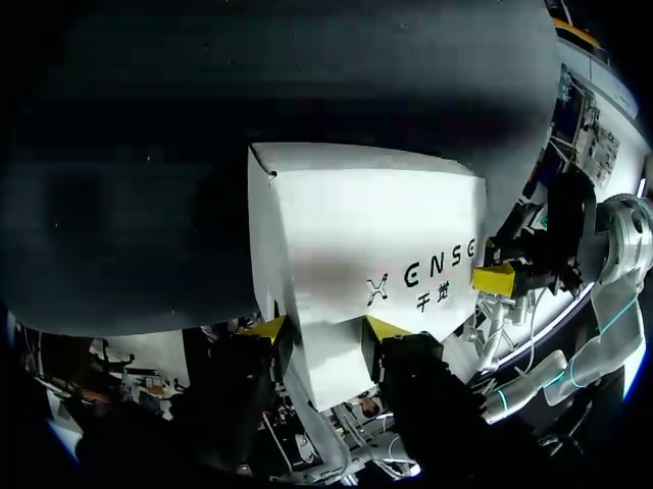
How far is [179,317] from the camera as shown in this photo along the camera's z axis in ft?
0.544

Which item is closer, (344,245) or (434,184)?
(344,245)

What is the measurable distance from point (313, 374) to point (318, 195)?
0.310 ft

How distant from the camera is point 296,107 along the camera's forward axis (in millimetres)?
102

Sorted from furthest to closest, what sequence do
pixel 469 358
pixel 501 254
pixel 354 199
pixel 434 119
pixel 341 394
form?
pixel 469 358
pixel 501 254
pixel 434 119
pixel 341 394
pixel 354 199

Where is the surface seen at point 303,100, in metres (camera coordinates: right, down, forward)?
(-0.014, -0.077, 0.101)

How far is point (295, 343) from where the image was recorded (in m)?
0.106

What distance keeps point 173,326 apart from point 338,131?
9.35 inches

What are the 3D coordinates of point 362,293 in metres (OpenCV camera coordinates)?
(0.017, 0.026, 0.101)

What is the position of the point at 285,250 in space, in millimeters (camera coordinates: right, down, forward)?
(-16, 4, 80)

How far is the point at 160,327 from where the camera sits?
16.2 cm

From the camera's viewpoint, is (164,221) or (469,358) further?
(469,358)

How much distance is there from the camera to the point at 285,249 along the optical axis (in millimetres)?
80

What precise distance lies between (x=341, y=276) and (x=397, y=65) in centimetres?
13.7

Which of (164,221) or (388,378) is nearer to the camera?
(388,378)

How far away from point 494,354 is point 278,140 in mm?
1601

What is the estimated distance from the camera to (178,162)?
0.297 ft

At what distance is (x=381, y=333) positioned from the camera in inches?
3.31

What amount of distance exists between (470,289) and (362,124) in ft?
0.569

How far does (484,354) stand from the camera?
98.1 centimetres

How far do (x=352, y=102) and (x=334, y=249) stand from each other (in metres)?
0.092

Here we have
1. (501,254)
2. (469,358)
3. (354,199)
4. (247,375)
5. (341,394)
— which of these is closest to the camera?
(247,375)

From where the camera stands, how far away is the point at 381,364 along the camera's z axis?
0.238 feet
